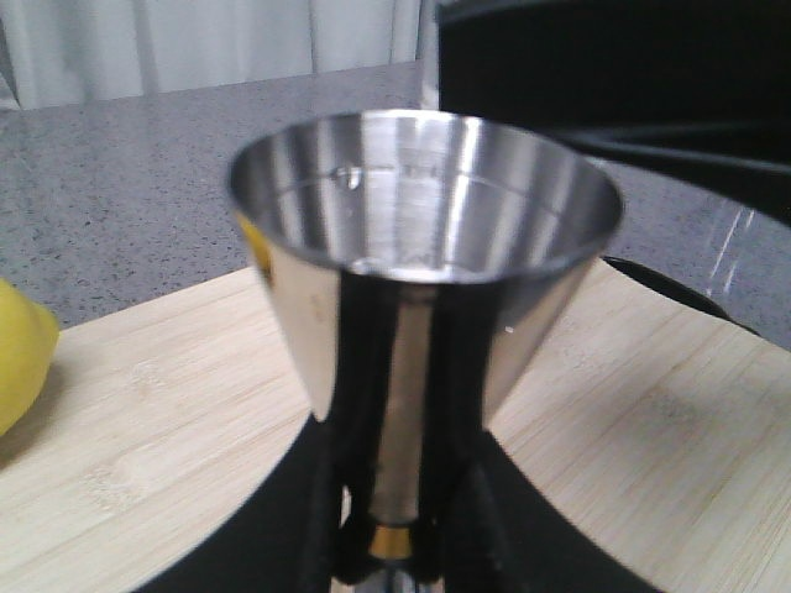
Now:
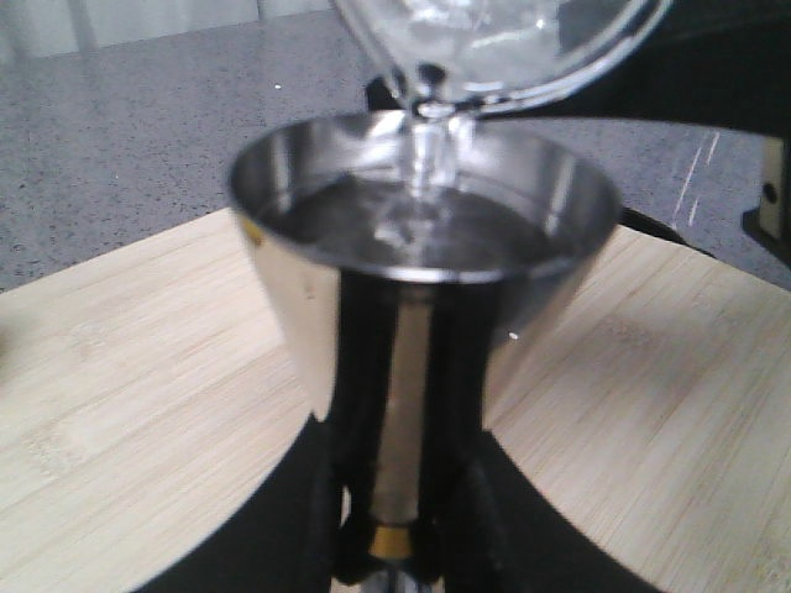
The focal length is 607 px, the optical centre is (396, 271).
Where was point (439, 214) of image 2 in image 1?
moved
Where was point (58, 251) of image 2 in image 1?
[119, 288]
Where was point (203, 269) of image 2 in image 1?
[257, 316]
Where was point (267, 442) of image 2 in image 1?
hidden
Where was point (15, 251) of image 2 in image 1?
[79, 286]
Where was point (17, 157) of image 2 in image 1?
[84, 195]
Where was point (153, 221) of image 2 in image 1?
[209, 264]
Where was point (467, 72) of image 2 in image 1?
moved
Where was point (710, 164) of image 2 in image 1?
[751, 239]
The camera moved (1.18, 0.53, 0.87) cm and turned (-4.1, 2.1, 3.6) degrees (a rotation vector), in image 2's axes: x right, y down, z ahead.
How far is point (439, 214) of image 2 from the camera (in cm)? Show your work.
Match in image 1: it moved, so can't triangulate
Depth ≈ 9.4 cm
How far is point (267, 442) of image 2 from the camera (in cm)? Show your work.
Match in image 1: hidden, so can't triangulate
Depth ≈ 19.8 cm
